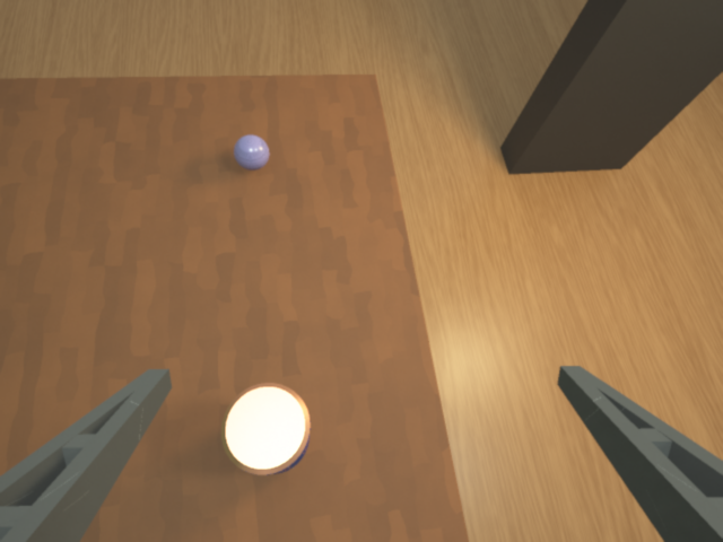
left/right + up/down from the tool axis to the can near x=266, y=429
a. 6.9 centimeters right, then 17.2 centimeters up
b. 6.9 centimeters right, then 17.2 centimeters down
c. 6.9 centimeters left, then 17.2 centimeters up
d. 6.9 centimeters left, then 17.2 centimeters down
d. 6.9 centimeters left, then 17.2 centimeters down
Checking alignment with point x=177, y=424: does the arm go left or right?
a. left
b. right
a. left
In the gripper frame, what is the left/right and up/down move toward point x=269, y=452?
a. 6.5 centimeters left, then 18.3 centimeters down
b. 6.5 centimeters left, then 18.3 centimeters up
c. 6.5 centimeters right, then 18.3 centimeters up
d. 6.5 centimeters right, then 18.3 centimeters down
a. 6.5 centimeters left, then 18.3 centimeters down
Does point x=368, y=288 lie left or right of the jaws?
a. left
b. right
b. right
What is the vertical displacement of point x=177, y=424 from the gripper axis in the tool frame?
a. 23.7 centimeters up
b. 23.7 centimeters down
b. 23.7 centimeters down
